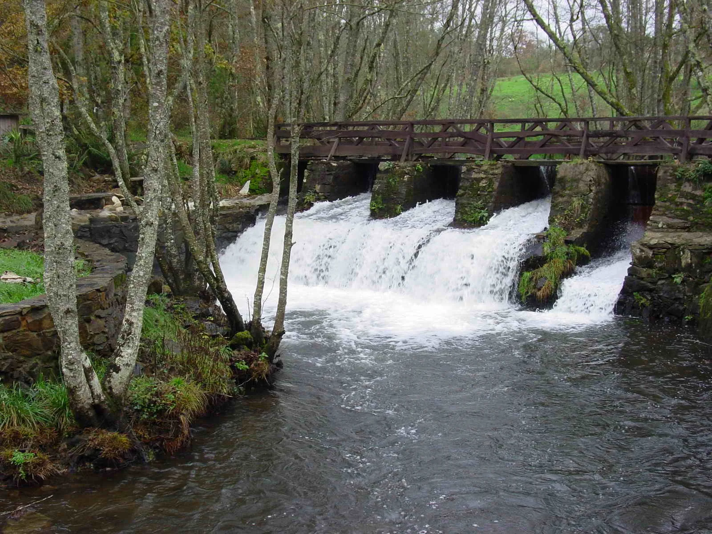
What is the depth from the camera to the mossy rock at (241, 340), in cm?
839.1
